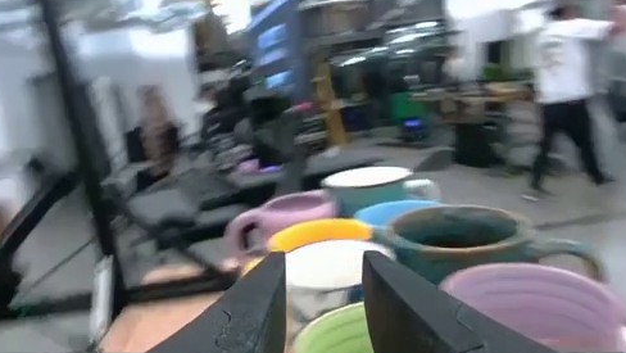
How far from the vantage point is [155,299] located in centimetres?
82.7

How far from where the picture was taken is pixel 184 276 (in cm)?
89.0

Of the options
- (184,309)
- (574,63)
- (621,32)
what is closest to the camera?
(184,309)

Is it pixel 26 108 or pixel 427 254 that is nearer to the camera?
pixel 427 254

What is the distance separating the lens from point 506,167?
484.7cm

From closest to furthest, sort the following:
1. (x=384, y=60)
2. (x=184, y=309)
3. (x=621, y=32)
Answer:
(x=184, y=309) → (x=621, y=32) → (x=384, y=60)

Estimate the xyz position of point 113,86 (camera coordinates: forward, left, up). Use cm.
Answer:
(456.8, 223.2, 100.2)

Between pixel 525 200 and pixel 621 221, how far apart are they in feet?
2.455

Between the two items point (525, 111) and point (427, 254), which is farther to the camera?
point (525, 111)

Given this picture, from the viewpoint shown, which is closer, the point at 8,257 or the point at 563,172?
the point at 8,257

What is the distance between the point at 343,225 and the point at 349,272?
12.7 cm

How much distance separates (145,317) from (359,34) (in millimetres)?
5429

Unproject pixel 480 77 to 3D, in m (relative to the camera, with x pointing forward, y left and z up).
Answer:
(5.380, -2.085, 1.229)

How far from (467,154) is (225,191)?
14.878ft

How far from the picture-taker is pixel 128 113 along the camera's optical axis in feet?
15.226

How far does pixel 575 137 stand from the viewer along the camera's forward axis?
3883 millimetres

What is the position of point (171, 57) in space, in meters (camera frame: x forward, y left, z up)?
(4.908, 1.686, 1.411)

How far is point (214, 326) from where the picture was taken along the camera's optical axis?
0.064m

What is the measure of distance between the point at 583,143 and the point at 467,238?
4199 millimetres

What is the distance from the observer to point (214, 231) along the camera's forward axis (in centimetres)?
113.4

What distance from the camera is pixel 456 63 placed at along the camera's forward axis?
5629 millimetres

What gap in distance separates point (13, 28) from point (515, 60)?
5.786m

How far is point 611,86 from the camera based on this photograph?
4.294 m
